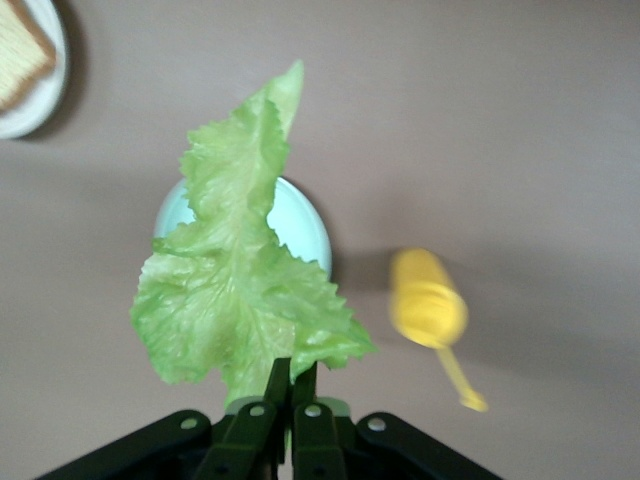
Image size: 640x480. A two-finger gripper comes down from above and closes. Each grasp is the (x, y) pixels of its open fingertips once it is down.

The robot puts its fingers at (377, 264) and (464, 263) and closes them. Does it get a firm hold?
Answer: No

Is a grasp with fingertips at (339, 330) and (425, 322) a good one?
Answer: No

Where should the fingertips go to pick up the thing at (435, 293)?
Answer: [[381, 309], [471, 298]]

